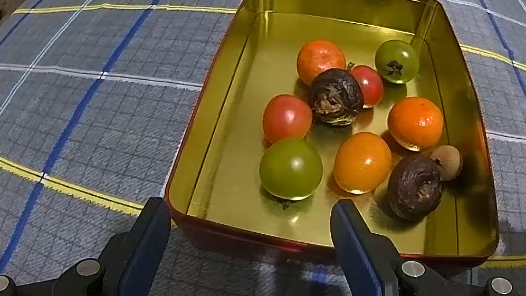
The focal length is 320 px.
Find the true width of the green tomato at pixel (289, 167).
3.6 centimeters
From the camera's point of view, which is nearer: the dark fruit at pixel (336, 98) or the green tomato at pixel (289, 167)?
The green tomato
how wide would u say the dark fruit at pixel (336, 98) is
3.5 centimeters
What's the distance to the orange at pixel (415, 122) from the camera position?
19.2 centimeters
